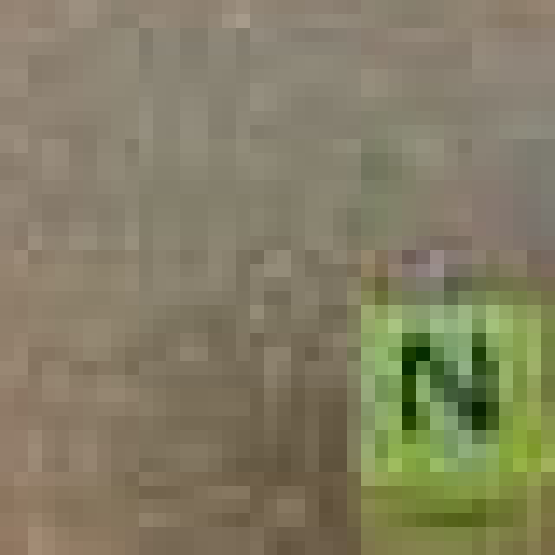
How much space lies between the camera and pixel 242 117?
341mm

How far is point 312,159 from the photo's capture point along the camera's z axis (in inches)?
13.09

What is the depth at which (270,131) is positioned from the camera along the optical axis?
0.338 meters

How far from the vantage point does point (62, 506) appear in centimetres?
29.6

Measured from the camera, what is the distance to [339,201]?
326 millimetres

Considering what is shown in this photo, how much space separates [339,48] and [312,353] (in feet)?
0.271

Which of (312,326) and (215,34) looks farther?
(215,34)

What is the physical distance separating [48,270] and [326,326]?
2.52 inches

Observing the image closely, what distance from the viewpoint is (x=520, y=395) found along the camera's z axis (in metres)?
0.260

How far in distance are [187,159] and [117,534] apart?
0.295 feet

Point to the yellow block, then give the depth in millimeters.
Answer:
(437, 409), 261 millimeters

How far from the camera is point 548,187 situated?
322 millimetres

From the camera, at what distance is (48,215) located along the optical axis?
33.2 centimetres

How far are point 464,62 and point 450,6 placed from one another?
0.059ft

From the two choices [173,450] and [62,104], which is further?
[62,104]

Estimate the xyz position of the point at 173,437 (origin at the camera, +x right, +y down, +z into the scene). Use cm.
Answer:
(-2.1, 3.2, 30.1)

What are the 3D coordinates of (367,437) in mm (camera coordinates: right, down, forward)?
(16, 28, 259)
